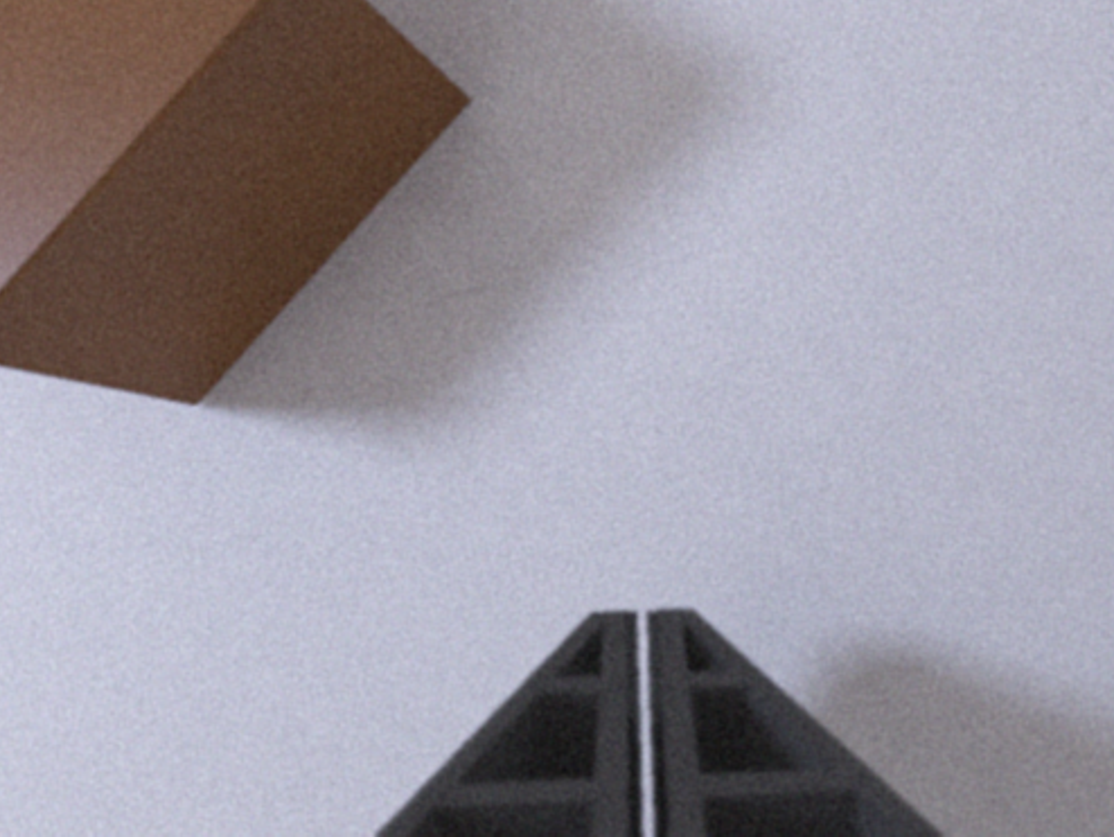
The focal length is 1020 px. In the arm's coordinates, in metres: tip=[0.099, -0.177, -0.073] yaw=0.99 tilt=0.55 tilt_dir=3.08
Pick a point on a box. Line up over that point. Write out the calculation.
Box: pixel (134, 86)
Where the gripper would land: (682, 655)
Error right in the picture ≈ -0.055 m
Error up in the picture ≈ 0.071 m
Picture right, in the arm's axes = (cos(yaw), sin(yaw)) = (cos(0.99), sin(0.99)) = (0.549, 0.836)
Picture up, in the arm's axes = (-sin(yaw), cos(yaw)) = (-0.836, 0.549)
Move = error right · picture right + error up · picture up = -0.055 · (0.549, 0.836) + 0.071 · (-0.836, 0.549) = (-0.090, -0.007) m
Goal = tip + move = (0.099, -0.177) + (-0.090, -0.007) = (0.009, -0.184) m
Distance to move = √((-0.090)² + (-0.007)²) = 0.090 m
Lined up to begin with (within 0.02 m)? 0.090 ≥ 0.02, so no
